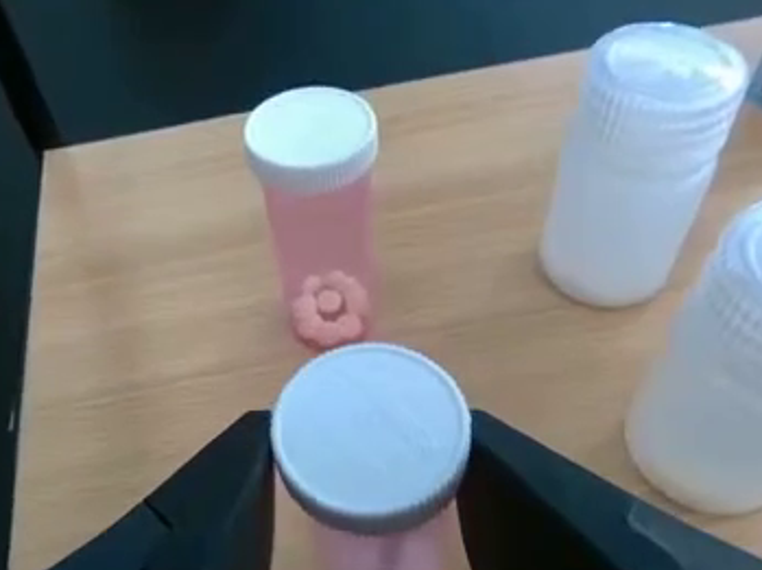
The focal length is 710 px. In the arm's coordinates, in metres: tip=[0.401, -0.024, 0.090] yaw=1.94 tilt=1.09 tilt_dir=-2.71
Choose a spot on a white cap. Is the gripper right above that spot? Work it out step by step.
White cap: pixel (370, 440)
Spot straight below the gripper: (379, 454)
Offset right in the image ≈ -0.001 m
Offset up in the image ≈ -0.008 m
Image right, in the arm's axes = (cos(yaw), sin(yaw)) = (cos(1.94), sin(1.94)) = (-0.361, 0.933)
Image up, in the arm's axes = (-sin(yaw), cos(yaw)) = (-0.933, -0.361)
Move = offset right × image right + offset up × image up = -0.001 × (-0.361, 0.933) + (-0.008) × (-0.933, -0.361) = (0.008, 0.002) m
Target = tip + move = (0.401, -0.024) + (0.008, 0.002) = (0.409, -0.022) m
Length of the move = √(0.008² + 0.002²) = 0.008 m
Lined up (within 0.02 m)? 0.008 < 0.02, so yes
